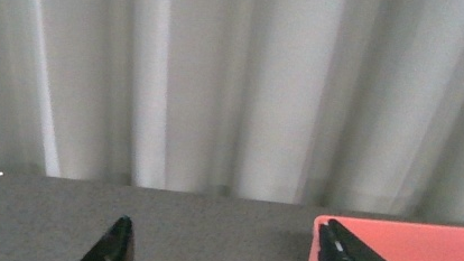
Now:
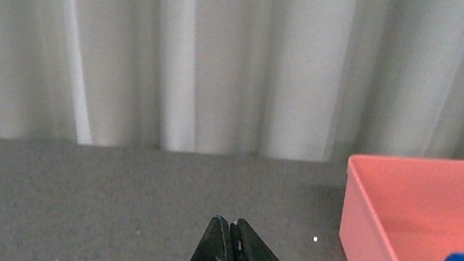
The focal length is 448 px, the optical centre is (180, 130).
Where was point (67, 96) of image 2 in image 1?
[36, 127]
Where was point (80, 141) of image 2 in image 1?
[48, 174]
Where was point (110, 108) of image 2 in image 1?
[79, 141]
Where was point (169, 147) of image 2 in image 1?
[139, 184]
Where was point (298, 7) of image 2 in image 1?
[273, 54]
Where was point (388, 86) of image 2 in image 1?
[360, 133]
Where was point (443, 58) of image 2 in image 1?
[415, 113]
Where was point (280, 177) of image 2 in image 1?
[249, 221]
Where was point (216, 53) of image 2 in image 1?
[189, 95]
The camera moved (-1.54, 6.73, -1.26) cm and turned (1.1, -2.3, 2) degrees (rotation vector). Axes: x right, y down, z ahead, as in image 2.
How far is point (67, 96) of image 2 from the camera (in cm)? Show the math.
Match in image 1: (36, 127)
Lens distortion: small
With the camera's turn undone = (36, 127) rotated by (-1.1, 2.3, -2) degrees = (56, 140)
Parallax in y = 140 - 96 = 44 px
Pixels from centre = 140 - 130 = 10 px
Depth = (focal length · move down - pixels from centre · move ahead) / parallax = (448 · 6.73 - 10 · (-1.26)) / 44 = (3015.04 - (-12.6)) / 44 = 3027.64 / 44 = 68.8 cm
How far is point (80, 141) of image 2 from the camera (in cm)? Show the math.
Match in image 1: (48, 174)
Lens distortion: small
With the camera's turn undone = (48, 174) rotated by (-1.1, 2.3, -2) degrees = (69, 186)
Parallax in y = 186 - 141 = 45 px
Pixels from centre = 186 - 130 = 56 px
Depth = (focal length · move down - pixels from centre · move ahead) / parallax = (448 · 6.73 - 56 · (-1.26)) / 45 = (3015.04 - (-70.56)) / 45 = 3085.6 / 45 = 68.6 cm
